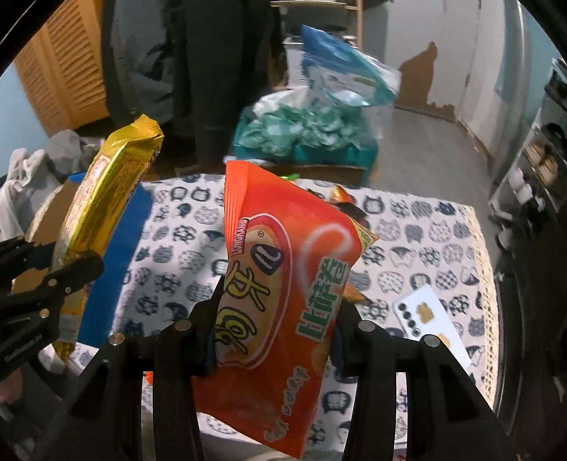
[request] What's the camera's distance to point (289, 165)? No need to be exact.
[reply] around 525 millimetres
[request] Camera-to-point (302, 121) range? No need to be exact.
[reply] around 459 millimetres
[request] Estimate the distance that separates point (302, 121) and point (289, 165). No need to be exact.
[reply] around 110 millimetres
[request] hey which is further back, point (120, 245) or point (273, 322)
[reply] point (120, 245)
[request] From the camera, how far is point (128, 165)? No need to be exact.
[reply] around 129 millimetres
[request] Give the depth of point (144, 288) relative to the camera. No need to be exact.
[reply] around 298 millimetres
